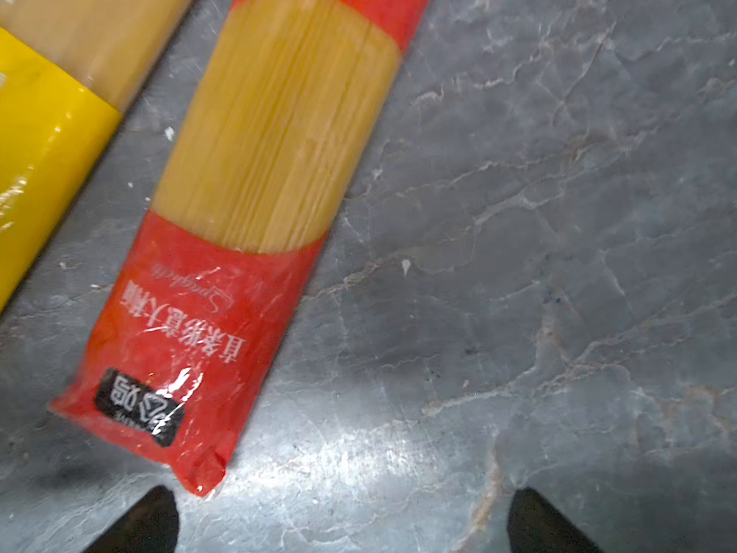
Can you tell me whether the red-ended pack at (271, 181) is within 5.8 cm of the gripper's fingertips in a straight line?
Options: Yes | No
No
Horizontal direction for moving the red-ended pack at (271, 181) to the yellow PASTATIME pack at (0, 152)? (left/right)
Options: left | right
left
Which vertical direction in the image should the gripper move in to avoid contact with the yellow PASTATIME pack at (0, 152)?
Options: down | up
down
